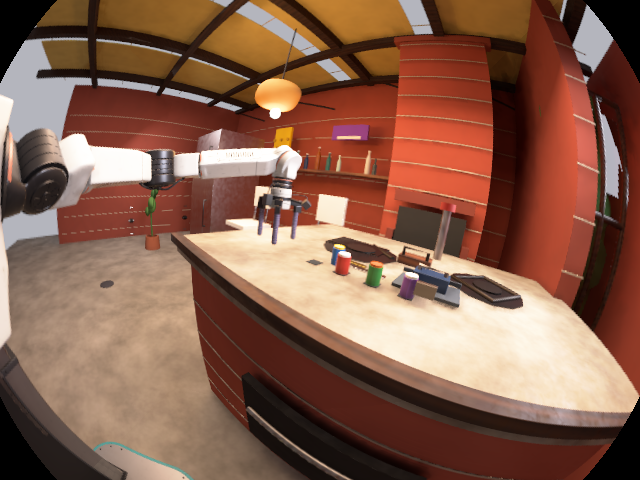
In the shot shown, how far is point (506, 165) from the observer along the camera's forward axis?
1747 millimetres

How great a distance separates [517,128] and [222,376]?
3464 mm

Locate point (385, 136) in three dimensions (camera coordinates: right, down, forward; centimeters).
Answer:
(90.4, -142.9, 263.6)

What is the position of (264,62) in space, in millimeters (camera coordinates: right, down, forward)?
(-836, -2674, 2382)

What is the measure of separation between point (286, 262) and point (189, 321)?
148.1 centimetres

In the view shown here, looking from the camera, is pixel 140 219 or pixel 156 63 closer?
pixel 156 63

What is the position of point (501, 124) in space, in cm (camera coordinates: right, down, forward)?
(221.4, -140.9, 167.7)

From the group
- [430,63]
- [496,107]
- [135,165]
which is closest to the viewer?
[135,165]

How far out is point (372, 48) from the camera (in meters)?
1.67

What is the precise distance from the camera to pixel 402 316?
0.45 metres

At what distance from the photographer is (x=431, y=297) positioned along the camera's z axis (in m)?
0.49

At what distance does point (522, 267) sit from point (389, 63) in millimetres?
2802

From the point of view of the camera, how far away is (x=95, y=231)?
100.18 inches

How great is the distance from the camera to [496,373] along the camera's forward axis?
0.24 metres

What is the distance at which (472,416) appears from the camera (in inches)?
6.88

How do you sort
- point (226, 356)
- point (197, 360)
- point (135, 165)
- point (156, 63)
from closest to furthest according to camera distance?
point (135, 165) → point (226, 356) → point (197, 360) → point (156, 63)

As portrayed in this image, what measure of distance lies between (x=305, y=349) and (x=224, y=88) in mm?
4716

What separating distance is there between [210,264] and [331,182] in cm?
288.4

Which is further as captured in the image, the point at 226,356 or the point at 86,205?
the point at 86,205

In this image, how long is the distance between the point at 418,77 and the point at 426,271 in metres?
1.87

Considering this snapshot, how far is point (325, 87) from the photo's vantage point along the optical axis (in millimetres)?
2900

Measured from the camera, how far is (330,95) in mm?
3055

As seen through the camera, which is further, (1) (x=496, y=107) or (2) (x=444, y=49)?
(1) (x=496, y=107)
